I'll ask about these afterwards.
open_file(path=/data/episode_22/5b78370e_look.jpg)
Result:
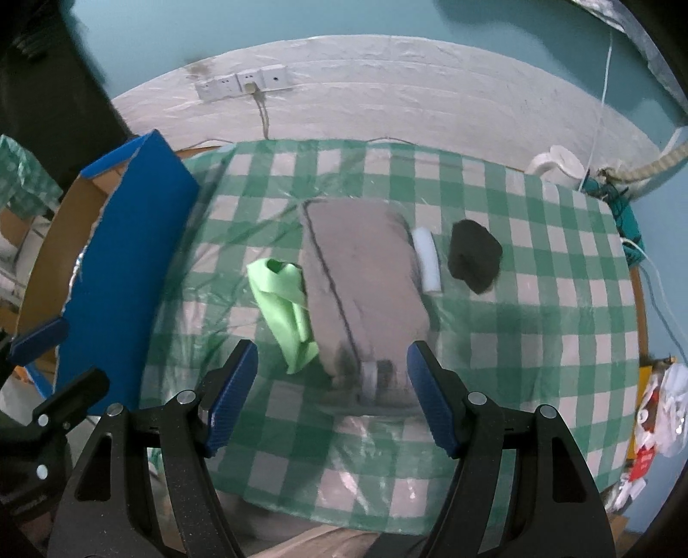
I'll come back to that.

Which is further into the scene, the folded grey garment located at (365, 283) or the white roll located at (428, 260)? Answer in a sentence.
Comparing how far the folded grey garment located at (365, 283) and the white roll located at (428, 260) are from the camera, the farther is the white roll.
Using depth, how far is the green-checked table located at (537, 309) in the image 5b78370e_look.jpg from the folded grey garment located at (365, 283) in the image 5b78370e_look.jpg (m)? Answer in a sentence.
The real-world distance between the green-checked table located at (537, 309) in the image 5b78370e_look.jpg and the folded grey garment located at (365, 283) in the image 5b78370e_look.jpg is approximately 0.19m.
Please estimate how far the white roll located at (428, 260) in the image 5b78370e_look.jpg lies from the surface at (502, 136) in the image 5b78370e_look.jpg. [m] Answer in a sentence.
As the crow flies, the white roll located at (428, 260) in the image 5b78370e_look.jpg to the surface at (502, 136) in the image 5b78370e_look.jpg is 0.67m.
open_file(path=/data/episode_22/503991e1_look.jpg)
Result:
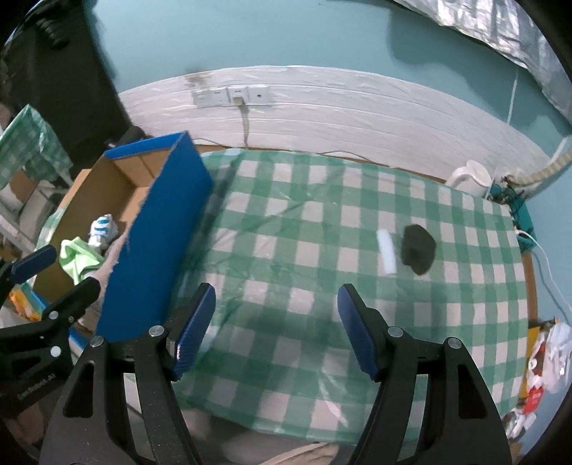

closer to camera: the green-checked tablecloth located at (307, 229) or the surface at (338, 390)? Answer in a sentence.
Of the green-checked tablecloth located at (307, 229) and the surface at (338, 390), nearest the camera position is the surface at (338, 390).
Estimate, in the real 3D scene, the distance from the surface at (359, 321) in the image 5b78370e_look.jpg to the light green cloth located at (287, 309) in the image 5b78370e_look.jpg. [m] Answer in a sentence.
Going straight from the surface at (359, 321) in the image 5b78370e_look.jpg to the light green cloth located at (287, 309) in the image 5b78370e_look.jpg covers 0.06m.
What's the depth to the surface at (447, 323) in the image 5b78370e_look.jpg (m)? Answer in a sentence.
The z-distance from the camera to the surface at (447, 323) in the image 5b78370e_look.jpg is 0.23m.
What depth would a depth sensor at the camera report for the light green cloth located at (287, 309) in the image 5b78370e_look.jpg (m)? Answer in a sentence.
The depth at the light green cloth located at (287, 309) in the image 5b78370e_look.jpg is 0.22m.
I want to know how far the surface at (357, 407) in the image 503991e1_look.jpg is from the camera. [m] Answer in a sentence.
From the lens, the surface at (357, 407) in the image 503991e1_look.jpg is about 0.18m away.
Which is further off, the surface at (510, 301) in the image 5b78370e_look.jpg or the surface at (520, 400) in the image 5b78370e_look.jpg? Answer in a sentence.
Looking at the surface at (510, 301) in the image 5b78370e_look.jpg and the surface at (520, 400) in the image 5b78370e_look.jpg, the one further back is the surface at (510, 301) in the image 5b78370e_look.jpg.
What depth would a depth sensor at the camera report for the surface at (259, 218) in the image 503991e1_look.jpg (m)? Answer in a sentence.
Along the camera's viewing axis, the surface at (259, 218) in the image 503991e1_look.jpg is 0.32m out.
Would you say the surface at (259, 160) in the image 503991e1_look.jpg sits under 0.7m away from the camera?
Yes
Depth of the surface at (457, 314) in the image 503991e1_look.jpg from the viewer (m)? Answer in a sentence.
The surface at (457, 314) in the image 503991e1_look.jpg has a depth from the camera of 0.22m.
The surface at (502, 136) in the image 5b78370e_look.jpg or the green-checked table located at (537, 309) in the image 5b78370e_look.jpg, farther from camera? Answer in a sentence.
Of the two, the surface at (502, 136) in the image 5b78370e_look.jpg and the green-checked table located at (537, 309) in the image 5b78370e_look.jpg, the farther is the surface at (502, 136) in the image 5b78370e_look.jpg.
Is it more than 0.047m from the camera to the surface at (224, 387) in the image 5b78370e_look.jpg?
Yes
